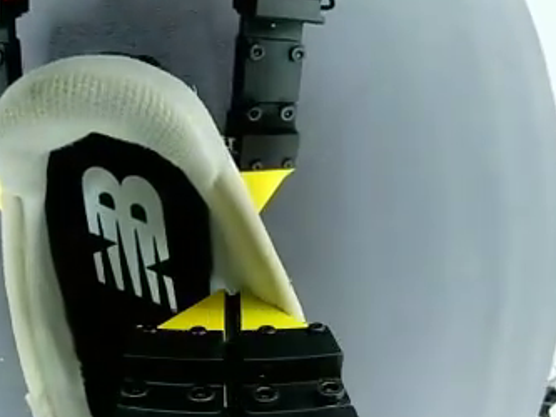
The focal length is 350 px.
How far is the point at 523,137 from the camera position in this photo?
258 millimetres

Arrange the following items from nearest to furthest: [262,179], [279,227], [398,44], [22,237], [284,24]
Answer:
[22,237]
[284,24]
[262,179]
[279,227]
[398,44]

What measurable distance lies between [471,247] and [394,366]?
0.099 meters

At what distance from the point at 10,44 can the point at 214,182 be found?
0.269ft

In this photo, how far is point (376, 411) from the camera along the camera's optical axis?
21.0cm

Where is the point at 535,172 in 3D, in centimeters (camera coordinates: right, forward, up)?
(24.1, 26.4, 2.2)

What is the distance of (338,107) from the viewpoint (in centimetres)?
19.5

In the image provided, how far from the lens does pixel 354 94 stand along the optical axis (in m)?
0.199

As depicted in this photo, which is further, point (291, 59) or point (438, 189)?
point (438, 189)

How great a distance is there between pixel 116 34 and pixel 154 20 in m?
0.022

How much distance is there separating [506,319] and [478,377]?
0.181ft

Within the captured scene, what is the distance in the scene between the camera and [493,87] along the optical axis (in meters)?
0.244

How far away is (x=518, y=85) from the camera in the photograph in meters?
0.258

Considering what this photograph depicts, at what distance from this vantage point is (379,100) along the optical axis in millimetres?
204

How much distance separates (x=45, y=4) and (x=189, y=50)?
0.298 ft

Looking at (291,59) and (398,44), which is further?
(398,44)

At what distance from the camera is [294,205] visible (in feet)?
0.612

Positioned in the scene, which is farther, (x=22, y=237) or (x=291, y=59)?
(x=291, y=59)

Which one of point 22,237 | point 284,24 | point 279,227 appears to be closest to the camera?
point 22,237

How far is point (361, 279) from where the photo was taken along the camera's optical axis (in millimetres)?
201

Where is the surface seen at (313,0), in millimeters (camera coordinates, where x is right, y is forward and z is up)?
(12, 90, 60)

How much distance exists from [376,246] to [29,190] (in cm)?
18.1

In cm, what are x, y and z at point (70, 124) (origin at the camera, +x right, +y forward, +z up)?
(-3.8, 5.6, 1.5)
